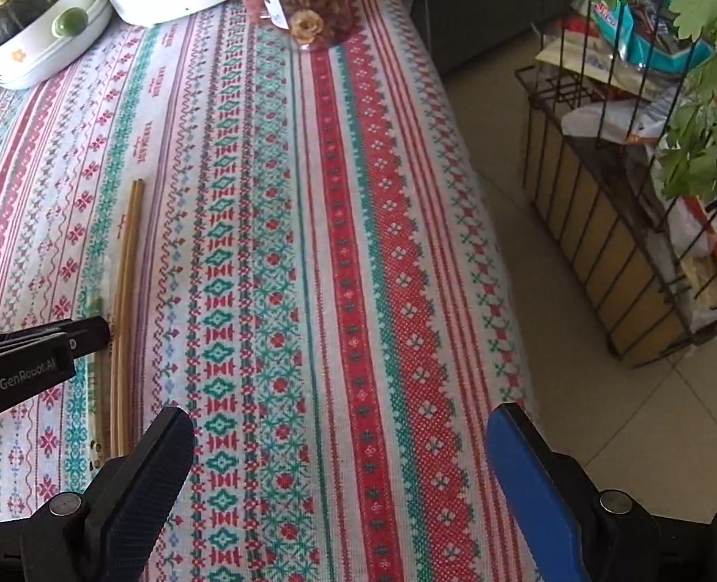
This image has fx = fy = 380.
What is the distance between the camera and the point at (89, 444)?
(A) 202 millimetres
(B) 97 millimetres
A
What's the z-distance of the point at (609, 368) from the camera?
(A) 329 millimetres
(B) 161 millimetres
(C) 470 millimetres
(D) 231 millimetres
C
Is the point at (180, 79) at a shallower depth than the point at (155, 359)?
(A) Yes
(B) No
B
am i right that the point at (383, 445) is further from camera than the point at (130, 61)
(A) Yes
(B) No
B
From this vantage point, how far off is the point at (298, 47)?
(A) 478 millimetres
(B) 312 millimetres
B
